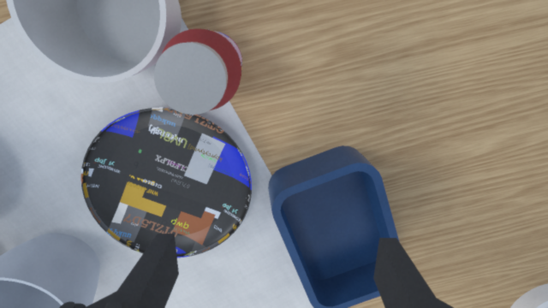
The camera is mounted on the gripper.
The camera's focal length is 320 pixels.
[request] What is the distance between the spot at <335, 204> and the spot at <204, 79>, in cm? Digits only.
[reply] 18.7
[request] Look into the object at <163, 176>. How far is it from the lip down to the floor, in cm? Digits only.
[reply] 1.0
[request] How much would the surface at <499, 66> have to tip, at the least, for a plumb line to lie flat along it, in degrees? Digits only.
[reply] 90
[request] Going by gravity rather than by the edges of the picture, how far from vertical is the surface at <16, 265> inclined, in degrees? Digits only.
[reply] 2
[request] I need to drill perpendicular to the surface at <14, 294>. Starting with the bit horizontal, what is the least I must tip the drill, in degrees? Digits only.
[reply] 13
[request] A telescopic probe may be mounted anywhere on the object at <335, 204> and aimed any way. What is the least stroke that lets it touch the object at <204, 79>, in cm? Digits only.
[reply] 8.1
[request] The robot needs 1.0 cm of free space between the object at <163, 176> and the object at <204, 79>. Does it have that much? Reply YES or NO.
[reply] YES
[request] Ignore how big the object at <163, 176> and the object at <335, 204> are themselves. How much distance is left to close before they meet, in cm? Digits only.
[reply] 1.5
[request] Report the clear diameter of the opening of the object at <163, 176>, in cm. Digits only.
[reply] 13.1
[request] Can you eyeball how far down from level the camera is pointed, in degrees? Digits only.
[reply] 70
